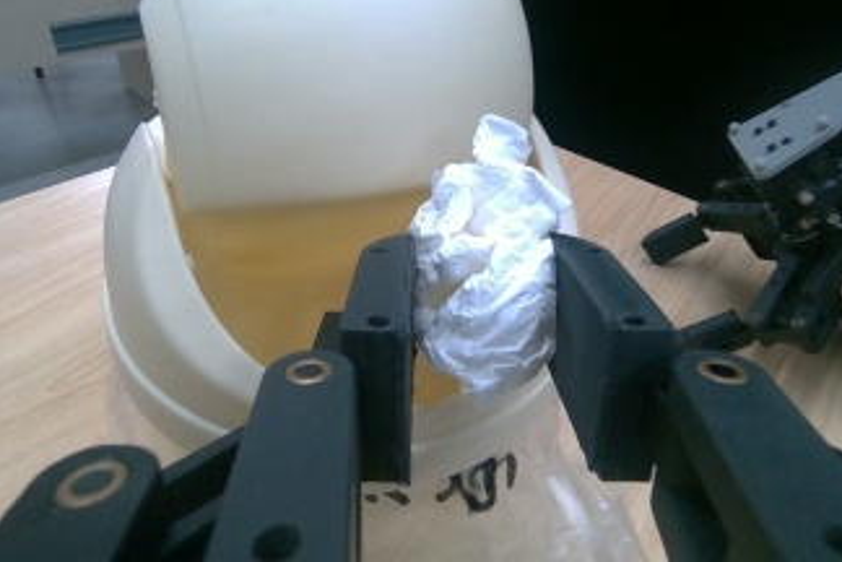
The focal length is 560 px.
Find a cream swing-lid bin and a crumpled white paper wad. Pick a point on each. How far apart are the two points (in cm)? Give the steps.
Cream swing-lid bin: pixel (300, 133), depth ≈ 11.8 cm
Crumpled white paper wad: pixel (487, 269), depth ≈ 9.3 cm
Difference in the image plane ≈ 4.5 cm
Depth difference = 11.8 - 9.3 = 2.5 cm
Distance = √(difference in the image plane² + depth difference²) = √(4.5² + 2.5²) = 5.1 cm
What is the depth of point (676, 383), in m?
0.068
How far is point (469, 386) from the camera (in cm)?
9.2
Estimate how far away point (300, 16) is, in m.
0.114
